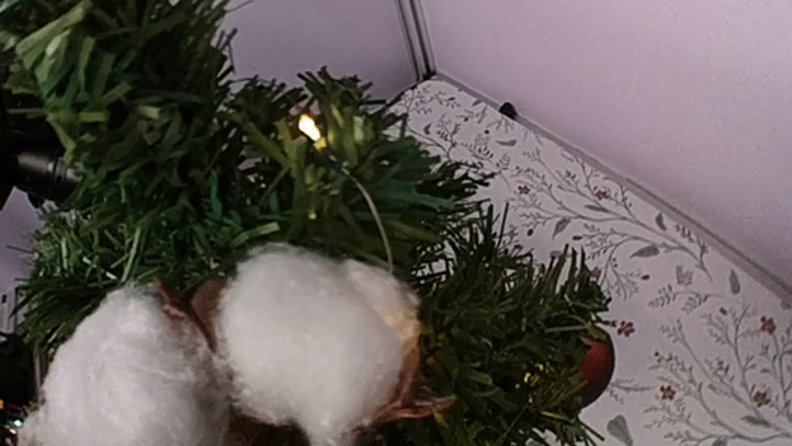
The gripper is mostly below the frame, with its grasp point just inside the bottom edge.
Question for the scene: gripper goes 5 cm ahead in its facing direction — is the red bauble located at (x=599, y=363) still beyond it? Answer: yes
Compute the depth of the cotton boll located at (x=132, y=413) in camera coordinates. Answer in cm. Answer: I'd estimate 7.9 cm.
Should the jaws be shifted right to match up with the cotton boll located at (x=132, y=413)? Answer: no
how far sideways is the red bauble located at (x=599, y=363) from the tool tip
Answer in cm. Answer: Close to 11.5 cm to the right.
